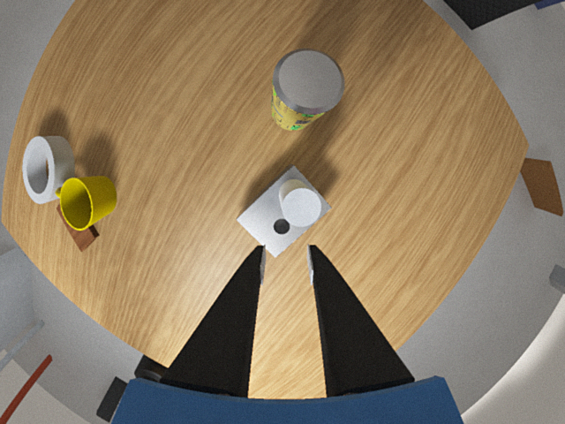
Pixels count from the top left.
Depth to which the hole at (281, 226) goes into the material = 27 millimetres
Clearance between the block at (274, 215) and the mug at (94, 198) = 188 millimetres
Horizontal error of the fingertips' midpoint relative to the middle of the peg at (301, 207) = 25 millimetres
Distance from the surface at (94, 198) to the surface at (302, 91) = 273 millimetres
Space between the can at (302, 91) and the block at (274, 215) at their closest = 41 millimetres
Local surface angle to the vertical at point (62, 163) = 0°
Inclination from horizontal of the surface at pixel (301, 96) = 0°
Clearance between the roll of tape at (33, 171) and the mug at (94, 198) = 6 millimetres
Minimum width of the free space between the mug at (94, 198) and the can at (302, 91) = 243 millimetres
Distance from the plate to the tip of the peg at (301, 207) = 67 millimetres
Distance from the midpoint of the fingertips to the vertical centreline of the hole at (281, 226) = 18 millimetres
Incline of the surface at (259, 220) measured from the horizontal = 0°
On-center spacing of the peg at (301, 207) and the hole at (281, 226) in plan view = 40 millimetres
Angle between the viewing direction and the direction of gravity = 15°
